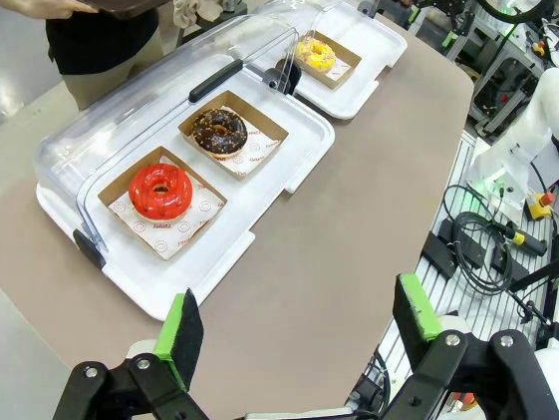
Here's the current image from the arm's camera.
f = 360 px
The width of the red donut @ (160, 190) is 9 cm.
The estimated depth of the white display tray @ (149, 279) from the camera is 46 cm.
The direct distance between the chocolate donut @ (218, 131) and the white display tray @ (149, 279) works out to 27 cm.
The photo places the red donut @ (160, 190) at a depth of 51 cm.
